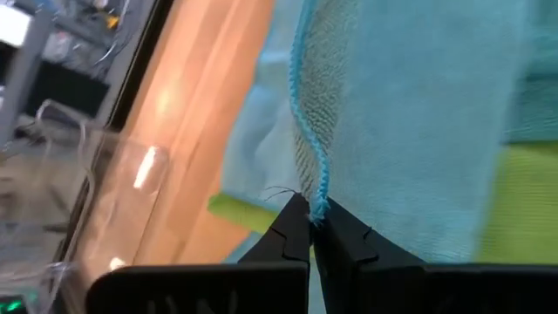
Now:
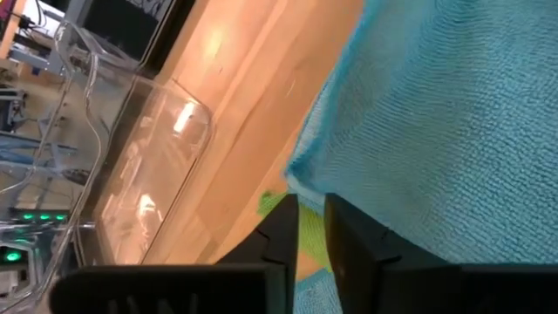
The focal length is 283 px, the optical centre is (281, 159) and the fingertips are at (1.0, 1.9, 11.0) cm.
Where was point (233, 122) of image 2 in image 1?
[185, 154]
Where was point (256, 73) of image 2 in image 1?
[197, 116]
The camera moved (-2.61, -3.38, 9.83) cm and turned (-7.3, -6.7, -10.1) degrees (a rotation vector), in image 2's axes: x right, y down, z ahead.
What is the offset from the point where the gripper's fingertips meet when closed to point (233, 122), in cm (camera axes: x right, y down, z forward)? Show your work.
Match in image 1: (185, 154)
Lens distortion: small
Without the rotation = (185, 154) rotated by (7.3, 6.7, 10.1) degrees = (225, 105)
Parallax in y = 105 - 122 = -17 px
Pixels from centre = 105 - 159 = -54 px
Depth = (focal length * move down - pixels from centre * move ahead) / parallax = (283 * (-3.38) - (-54) * 9.83) / (-17) = (-956.54 - (-530.82)) / (-17) = -425.72 / (-17) = 25.0 cm
Right of the camera = (x - centre x) * depth / focal length = (233 - 281) * 25.0 / 283 = -4.2 cm
Down from the camera = (y - centre y) * depth / focal length = (122 - 159) * 25.0 / 283 = -3.3 cm
Offset = (right, down, depth) - fingertips = (-4.2, -3.3, 25.0) - (1.0, 1.9, 11.0) = (-5.2, -5.2, 14.0) cm
Between the fingers? no
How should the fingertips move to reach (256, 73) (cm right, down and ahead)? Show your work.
Match in image 1: (197, 116)
Lens distortion: small
Without the rotation = (197, 116) rotated by (7.3, 6.7, 10.1) degrees = (242, 69)
Parallax in x = 242 - 256 = -14 px
Pixels from centre = 242 - 281 = -39 px
Depth = (focal length * move right - pixels from centre * move ahead) / parallax = (283 * (-2.61) - (-39) * 9.83) / (-14) = (-738.63 - (-383.37)) / (-14) = -355.26 / (-14) = 25.4 cm
Right of the camera = (x - centre x) * depth / focal length = (256 - 281) * 25.4 / 283 = -2.2 cm
Down from the camera = (y - centre y) * depth / focal length = (73 - 159) * 25.4 / 283 = -7.7 cm
Offset = (right, down, depth) - fingertips = (-2.2, -7.7, 25.4) - (1.0, 1.9, 11.0) = (-3.2, -9.6, 14.4) cm
Between the fingers? no
